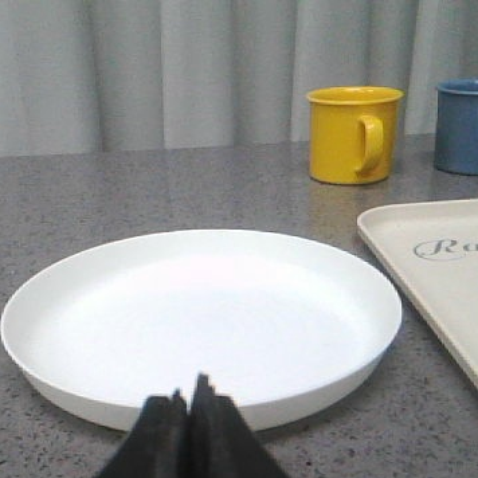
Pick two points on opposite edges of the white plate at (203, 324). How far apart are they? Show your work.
Actual span ≈ 17.4 cm
Edges: (0, 330), (399, 330)
Apparent span = 399 - 0 = 399 px
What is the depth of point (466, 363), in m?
0.268
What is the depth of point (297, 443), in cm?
24.4
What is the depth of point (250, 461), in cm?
9.4
